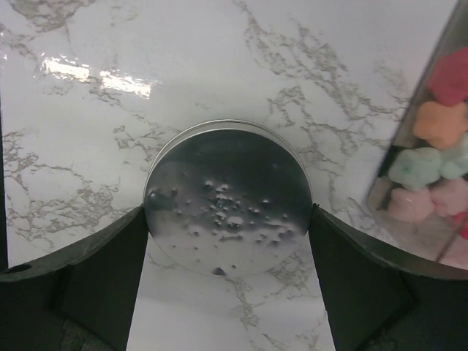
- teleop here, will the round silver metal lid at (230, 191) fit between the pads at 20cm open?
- Yes.
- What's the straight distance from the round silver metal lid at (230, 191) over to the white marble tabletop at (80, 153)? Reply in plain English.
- Straight line: 8.3cm.
